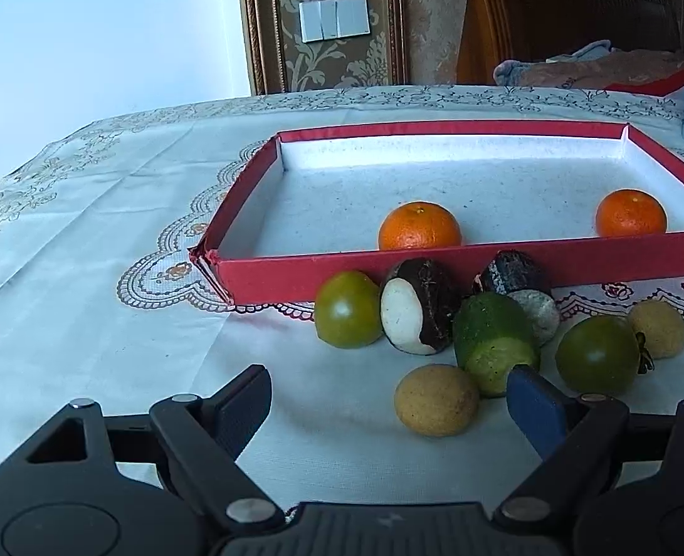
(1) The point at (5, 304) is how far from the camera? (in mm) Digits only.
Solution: 270
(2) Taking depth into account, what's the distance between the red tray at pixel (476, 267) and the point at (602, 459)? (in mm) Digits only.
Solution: 150
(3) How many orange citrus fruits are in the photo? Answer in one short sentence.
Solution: There are two orange citrus fruits.
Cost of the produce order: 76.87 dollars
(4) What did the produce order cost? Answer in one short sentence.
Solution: The produce order cost 76.87 dollars.
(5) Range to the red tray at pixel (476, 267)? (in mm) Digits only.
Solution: 215
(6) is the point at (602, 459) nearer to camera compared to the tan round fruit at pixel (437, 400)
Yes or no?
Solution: Yes.
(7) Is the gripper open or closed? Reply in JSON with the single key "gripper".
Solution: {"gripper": "open"}
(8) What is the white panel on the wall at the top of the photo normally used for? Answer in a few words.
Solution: Switching lights on and off
